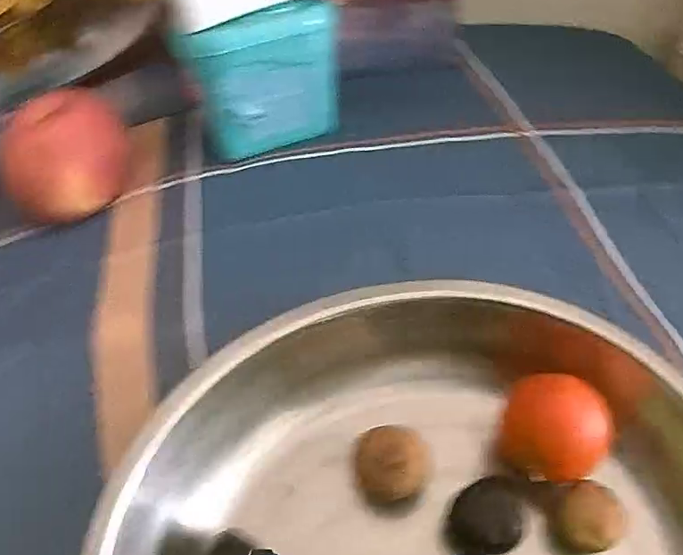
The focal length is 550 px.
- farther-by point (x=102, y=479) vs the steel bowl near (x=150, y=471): 24 mm
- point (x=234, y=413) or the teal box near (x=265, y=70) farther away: the teal box near (x=265, y=70)
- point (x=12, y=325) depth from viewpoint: 235 mm
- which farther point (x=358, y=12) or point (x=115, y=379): point (x=358, y=12)
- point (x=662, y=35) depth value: 433 mm
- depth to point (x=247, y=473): 181 mm
